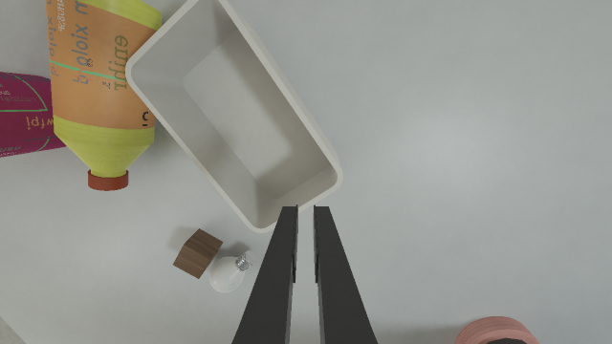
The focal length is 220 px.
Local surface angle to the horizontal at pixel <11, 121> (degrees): 90
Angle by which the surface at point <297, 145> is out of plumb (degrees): 90
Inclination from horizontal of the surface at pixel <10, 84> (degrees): 90
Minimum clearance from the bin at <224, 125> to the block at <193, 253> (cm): 8.3
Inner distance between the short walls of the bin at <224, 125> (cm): 15.3
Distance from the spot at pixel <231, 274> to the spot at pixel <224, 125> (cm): 16.1
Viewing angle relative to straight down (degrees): 17
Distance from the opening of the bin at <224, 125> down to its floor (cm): 6.2
